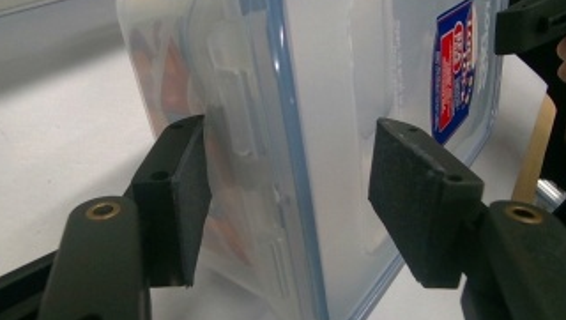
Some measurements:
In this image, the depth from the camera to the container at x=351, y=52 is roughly 10.8 centimetres.
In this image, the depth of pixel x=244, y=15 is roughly 8.5 centimetres.
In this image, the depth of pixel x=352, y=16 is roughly 10.6 centimetres.
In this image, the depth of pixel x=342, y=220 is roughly 11.6 centimetres.
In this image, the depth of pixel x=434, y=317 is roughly 20.1 centimetres.
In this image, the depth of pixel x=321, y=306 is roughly 11.4 centimetres.
